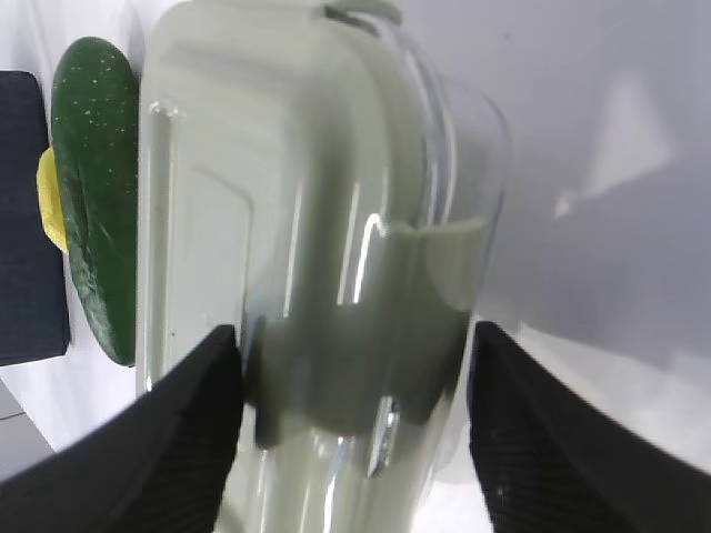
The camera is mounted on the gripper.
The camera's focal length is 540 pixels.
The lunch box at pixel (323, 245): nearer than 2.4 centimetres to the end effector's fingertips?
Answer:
No.
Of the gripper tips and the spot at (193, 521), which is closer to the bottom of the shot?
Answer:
The spot at (193, 521).
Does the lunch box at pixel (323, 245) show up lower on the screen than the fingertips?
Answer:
No.
